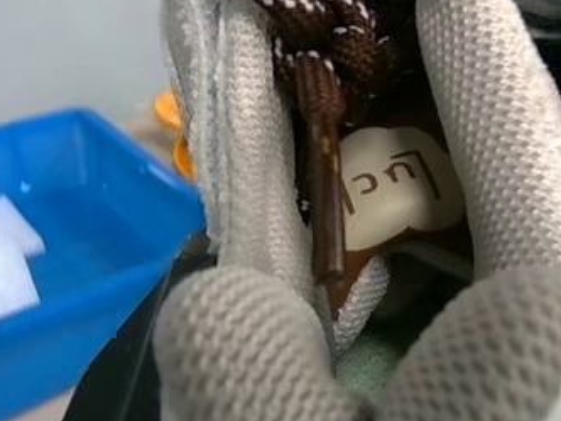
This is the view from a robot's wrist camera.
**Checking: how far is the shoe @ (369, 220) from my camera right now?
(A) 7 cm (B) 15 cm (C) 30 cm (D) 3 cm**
A

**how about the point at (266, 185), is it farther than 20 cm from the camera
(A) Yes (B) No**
B

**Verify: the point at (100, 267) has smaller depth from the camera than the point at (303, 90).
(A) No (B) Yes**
A

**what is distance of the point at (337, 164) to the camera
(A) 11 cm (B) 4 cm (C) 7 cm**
C

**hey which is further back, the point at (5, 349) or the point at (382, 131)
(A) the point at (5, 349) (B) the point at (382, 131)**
A

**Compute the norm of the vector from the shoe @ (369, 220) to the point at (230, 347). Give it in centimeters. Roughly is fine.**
2 cm.

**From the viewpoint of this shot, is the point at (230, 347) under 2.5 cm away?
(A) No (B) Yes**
A

